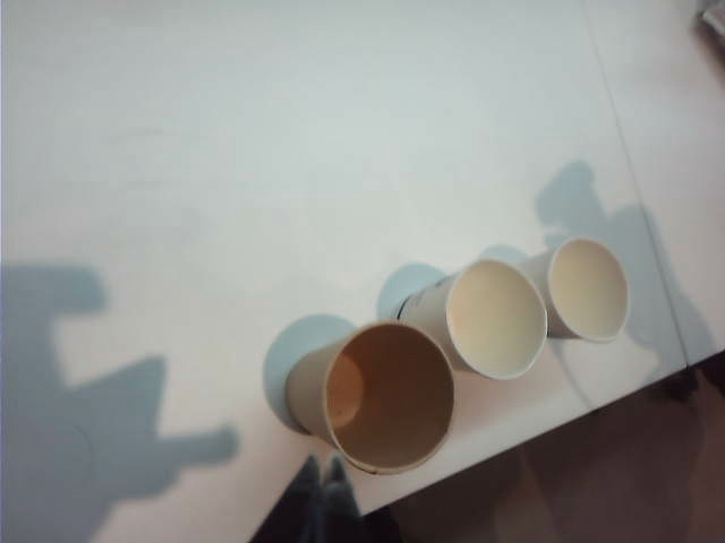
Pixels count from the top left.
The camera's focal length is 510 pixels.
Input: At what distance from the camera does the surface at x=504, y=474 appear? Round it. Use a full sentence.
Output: Measured from the camera, the surface at x=504, y=474 is 141 centimetres away.
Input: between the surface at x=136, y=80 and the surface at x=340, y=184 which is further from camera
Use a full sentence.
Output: Between the surface at x=136, y=80 and the surface at x=340, y=184, the more distant from the lens is the surface at x=340, y=184.
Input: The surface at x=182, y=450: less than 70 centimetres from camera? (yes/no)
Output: Yes.
